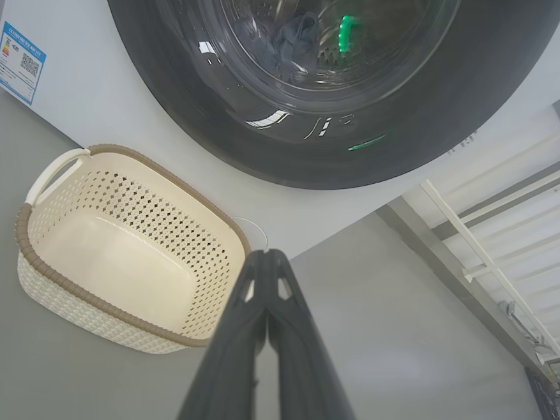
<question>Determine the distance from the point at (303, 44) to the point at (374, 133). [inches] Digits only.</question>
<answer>6.1</answer>
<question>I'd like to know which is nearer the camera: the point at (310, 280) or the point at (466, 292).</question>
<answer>point at (310, 280)</answer>
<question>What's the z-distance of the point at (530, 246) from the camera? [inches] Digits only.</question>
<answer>61.7</answer>
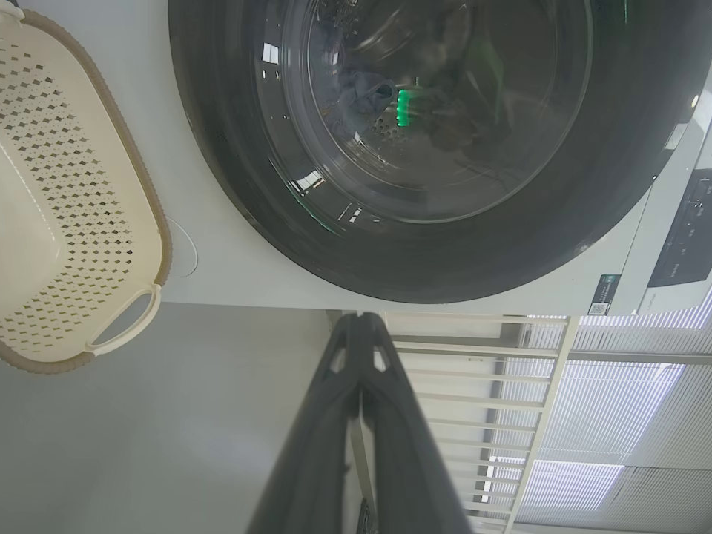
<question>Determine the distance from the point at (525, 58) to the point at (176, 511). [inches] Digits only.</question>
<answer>34.1</answer>
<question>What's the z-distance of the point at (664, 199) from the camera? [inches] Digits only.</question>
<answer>14.1</answer>
